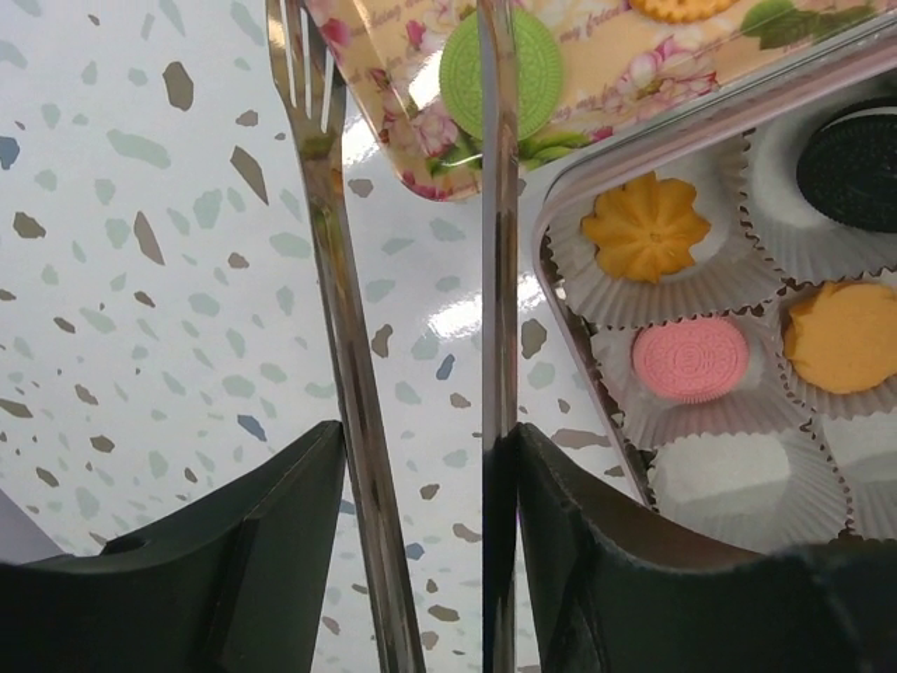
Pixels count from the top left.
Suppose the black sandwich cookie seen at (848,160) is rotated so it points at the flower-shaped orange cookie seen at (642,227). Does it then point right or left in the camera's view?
Left
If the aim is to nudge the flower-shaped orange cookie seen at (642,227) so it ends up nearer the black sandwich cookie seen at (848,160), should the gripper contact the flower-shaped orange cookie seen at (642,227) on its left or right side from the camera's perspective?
Left
